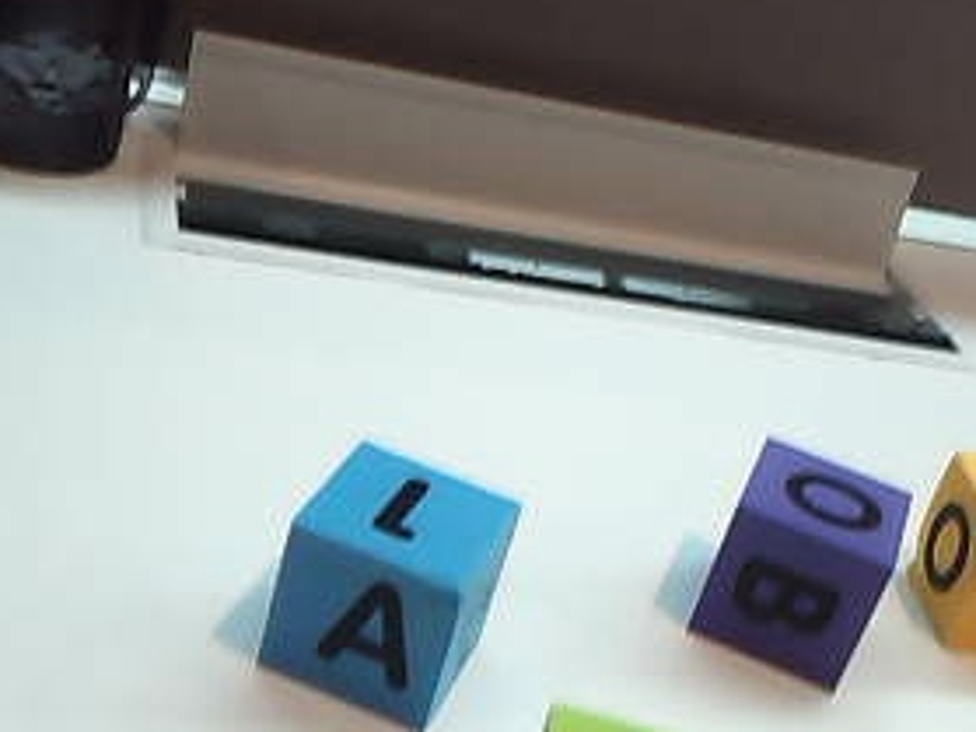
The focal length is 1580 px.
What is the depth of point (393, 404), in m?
0.58
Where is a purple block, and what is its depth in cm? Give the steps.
Location: (809, 555)
Edges: (764, 661), (845, 467)
Size in the image = √((845 − 764)² + (661 − 467)²) = 210 px
Physical size ≈ 6.8 cm
Depth = focal length × physical size ÷ size in the image = 1580 × 6.8 ÷ 210 = 51.2 cm
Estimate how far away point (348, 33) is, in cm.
74.7
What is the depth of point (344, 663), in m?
0.43
